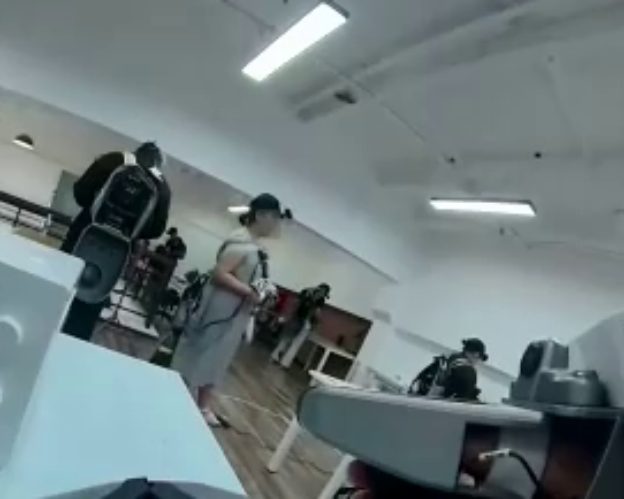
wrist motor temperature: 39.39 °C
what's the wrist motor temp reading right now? The wrist motor temperature reads 39.39 °C.
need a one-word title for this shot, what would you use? Workspace
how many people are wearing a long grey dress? just one
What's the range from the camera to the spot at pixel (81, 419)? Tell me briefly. Looks like 0.43 m.
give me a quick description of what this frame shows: A tilted view of an indoor workspace with several people standing or working around white tables, some wearing backpacks and caps, on a wood-look floor.
